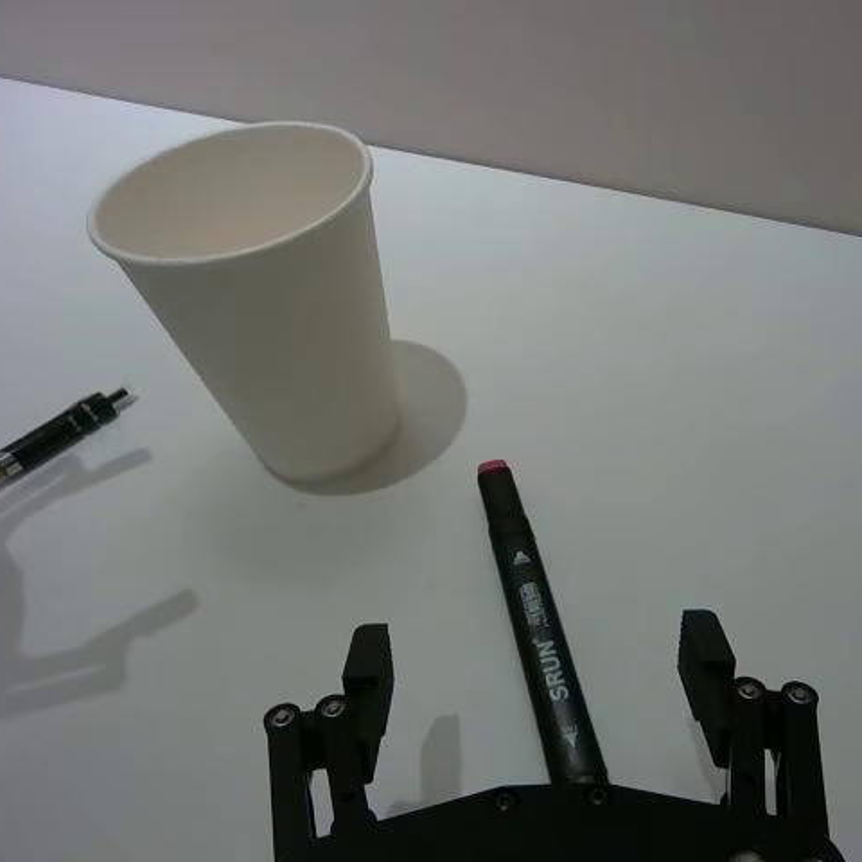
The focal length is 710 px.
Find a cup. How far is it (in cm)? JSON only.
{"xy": [273, 306], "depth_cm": 22.0}
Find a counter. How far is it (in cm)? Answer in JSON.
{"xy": [810, 413], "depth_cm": 30.3}
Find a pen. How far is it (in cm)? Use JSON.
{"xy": [519, 557], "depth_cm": 24.7}
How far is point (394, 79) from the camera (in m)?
0.44
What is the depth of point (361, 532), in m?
0.28
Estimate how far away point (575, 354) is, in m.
0.34
